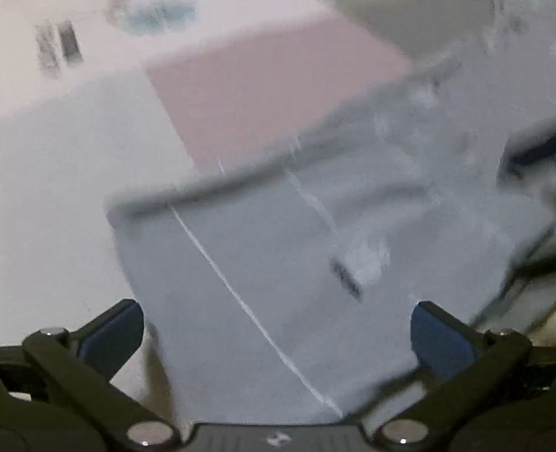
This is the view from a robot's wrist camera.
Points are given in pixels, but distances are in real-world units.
distance from the point at 489,363 to the point at 226,172 is roughly 15.5 cm
Given the point at 0,142 and the point at 60,45, the farther one from the lens is the point at 60,45.
Of the point at 226,172 and the point at 56,127, the one in front from the camera's view is the point at 226,172.
The point at 448,109 sits 24.5 cm from the camera.
The scene depth at the point at 44,233 is 19.6 cm.
The distance separating the point at 448,109 and the point at 0,142 is roughly 28.6 cm.
The distance separating the point at 44,233 and the point at 56,127 is roughly 8.5 cm.
